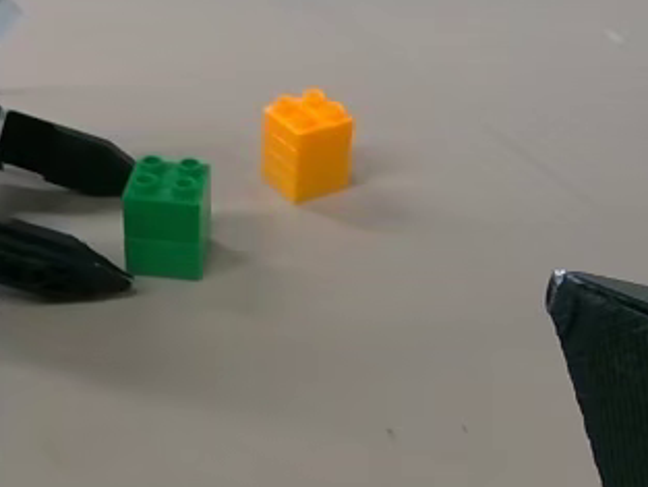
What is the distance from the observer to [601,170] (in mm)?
416

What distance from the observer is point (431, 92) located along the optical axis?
481mm

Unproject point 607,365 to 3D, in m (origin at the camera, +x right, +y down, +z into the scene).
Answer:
(0.030, 0.013, 0.094)

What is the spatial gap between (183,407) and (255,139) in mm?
186

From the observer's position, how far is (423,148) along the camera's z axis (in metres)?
0.424

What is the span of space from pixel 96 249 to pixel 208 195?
55 mm

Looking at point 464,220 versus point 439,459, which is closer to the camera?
point 439,459

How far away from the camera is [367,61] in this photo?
51.2cm

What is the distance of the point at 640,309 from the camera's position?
89 millimetres

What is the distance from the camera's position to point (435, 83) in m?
0.490

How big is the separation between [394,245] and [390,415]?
0.098 metres

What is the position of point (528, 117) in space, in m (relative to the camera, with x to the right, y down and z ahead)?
(0.109, -0.069, 0.462)

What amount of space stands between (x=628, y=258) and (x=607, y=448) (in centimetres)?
27.9

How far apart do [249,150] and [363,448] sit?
193 mm

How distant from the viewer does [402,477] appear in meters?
0.251

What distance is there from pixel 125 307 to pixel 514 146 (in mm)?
225

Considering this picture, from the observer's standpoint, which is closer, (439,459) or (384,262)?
(439,459)

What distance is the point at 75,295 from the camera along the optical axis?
1.010ft

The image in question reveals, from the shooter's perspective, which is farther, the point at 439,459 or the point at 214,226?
the point at 214,226

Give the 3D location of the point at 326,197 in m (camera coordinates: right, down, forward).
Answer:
(0.000, -0.021, 0.379)

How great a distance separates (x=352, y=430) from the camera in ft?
0.870
